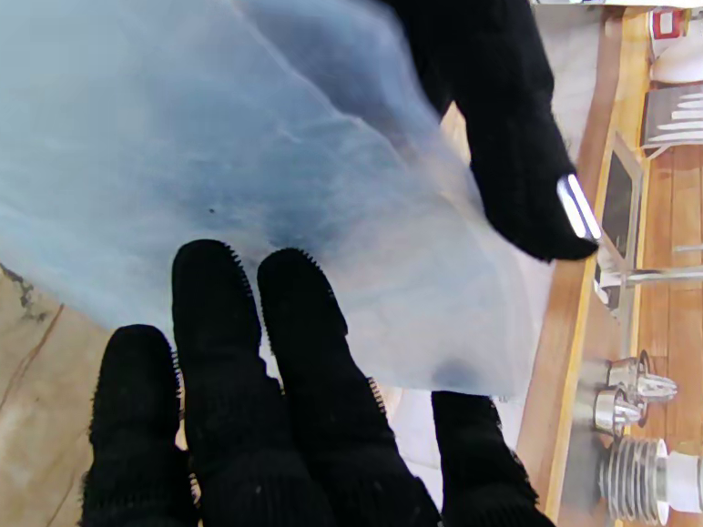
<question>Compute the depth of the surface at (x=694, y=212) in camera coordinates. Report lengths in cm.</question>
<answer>Around 51.9 cm.</answer>
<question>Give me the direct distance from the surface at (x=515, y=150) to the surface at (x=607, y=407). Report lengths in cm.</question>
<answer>Around 39.8 cm.</answer>
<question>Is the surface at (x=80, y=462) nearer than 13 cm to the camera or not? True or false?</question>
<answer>False.</answer>
